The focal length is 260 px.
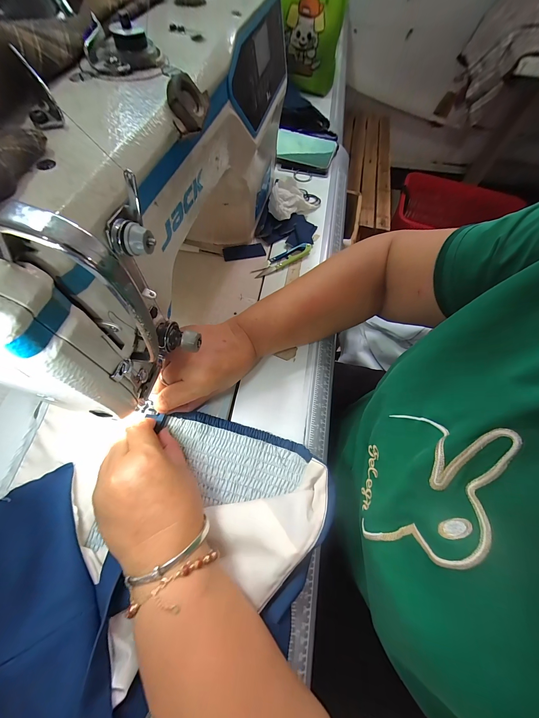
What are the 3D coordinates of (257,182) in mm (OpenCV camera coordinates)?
(-20, -309, 455)

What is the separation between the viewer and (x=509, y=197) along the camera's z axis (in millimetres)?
1279

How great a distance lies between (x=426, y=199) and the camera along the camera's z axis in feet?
4.26

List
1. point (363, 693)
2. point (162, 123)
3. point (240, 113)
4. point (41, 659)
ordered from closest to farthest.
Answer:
point (162, 123) → point (41, 659) → point (240, 113) → point (363, 693)

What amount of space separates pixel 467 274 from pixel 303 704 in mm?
338

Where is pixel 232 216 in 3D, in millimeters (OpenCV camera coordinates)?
(-51, -195, 356)

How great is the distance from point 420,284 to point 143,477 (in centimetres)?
31.0

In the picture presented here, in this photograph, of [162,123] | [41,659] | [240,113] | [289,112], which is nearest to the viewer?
[162,123]

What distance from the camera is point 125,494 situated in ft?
0.62

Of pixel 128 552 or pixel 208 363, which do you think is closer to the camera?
pixel 128 552

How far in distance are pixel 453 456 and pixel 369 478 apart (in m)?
0.09

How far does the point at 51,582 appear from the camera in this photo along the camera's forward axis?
19.2 cm

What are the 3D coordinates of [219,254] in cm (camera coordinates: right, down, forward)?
(-7.8, -16.3, 40.5)

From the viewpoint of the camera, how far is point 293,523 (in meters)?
0.22

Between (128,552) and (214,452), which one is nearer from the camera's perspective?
(128,552)

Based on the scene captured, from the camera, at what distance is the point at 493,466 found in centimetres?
17.0

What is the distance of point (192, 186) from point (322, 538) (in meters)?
0.29

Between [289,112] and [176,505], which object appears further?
[289,112]

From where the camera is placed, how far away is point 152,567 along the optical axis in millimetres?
181

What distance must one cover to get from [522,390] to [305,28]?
863mm

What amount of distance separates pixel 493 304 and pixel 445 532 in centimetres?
16.6

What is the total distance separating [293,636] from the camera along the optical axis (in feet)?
0.72

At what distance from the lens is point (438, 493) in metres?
0.19
